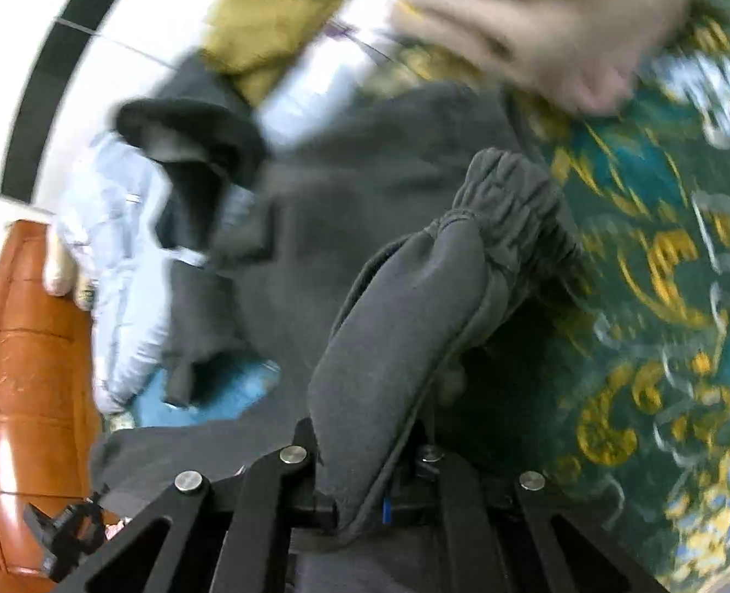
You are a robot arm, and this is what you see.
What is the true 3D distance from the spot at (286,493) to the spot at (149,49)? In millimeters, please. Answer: 1707 mm
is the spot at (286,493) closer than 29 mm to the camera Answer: no
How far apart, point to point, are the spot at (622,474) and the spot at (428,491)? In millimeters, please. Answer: 161 mm
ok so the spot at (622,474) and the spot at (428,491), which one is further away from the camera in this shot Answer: the spot at (622,474)
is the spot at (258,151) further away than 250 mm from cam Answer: yes
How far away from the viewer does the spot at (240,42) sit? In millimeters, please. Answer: 336 mm
